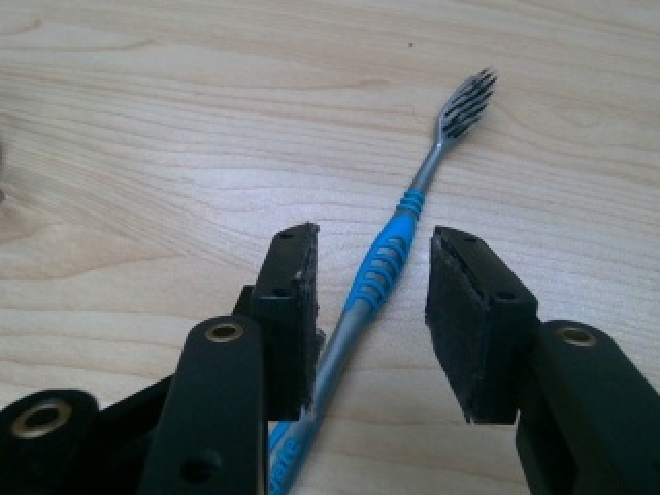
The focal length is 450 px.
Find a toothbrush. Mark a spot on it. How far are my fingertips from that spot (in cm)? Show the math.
Where the fingertips would meet: at (372, 273), depth ≈ 11.2 cm
Toothbrush: at (291, 440), depth ≈ 13.4 cm
Ahead = object depth - fingertip depth = 13.4 - 11.2 = 2.2 cm
Right of the fingertips ≈ -2.2 cm
Down from the fingertips ≈ 5.1 cm
Total distance = √(ahead² + right² + down²) = √(2.2² + (-2.2)² + 5.1²) = 6.0 cm
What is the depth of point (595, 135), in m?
0.170
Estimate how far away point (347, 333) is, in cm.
14.2
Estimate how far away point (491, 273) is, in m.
0.081
